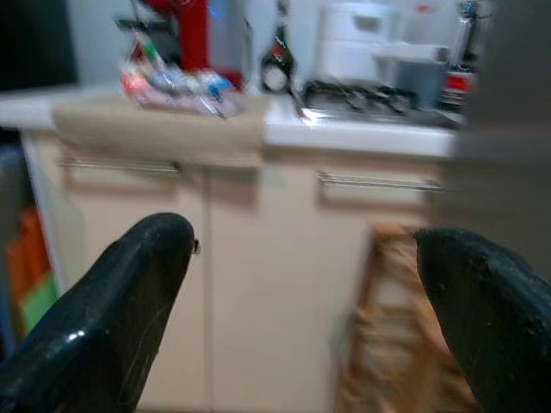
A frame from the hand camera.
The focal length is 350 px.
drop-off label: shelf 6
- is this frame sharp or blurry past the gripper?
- blurry, background out of focus
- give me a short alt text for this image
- Black gripper fingers facing a blurred kitchen counter
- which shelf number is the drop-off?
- shelf 6
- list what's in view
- Two black gripper fingers, pale cabinets with metal handles, a white countertop, a dark bottle, a stovetop, a plastic bag of something colorful and a wooden stool-like item.
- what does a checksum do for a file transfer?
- It lets the receiver check whether the data got corrupted along the way.
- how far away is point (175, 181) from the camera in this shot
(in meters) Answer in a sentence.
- Point (175, 181) sits 0.585 meters from the camera.
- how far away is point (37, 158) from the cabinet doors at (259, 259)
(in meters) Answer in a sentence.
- As the crow flies, the cabinet doors at (259, 259) to point (37, 158) is 0.410 meters.
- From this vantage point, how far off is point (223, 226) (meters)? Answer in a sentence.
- From the lens, point (223, 226) is about 0.622 meters away.
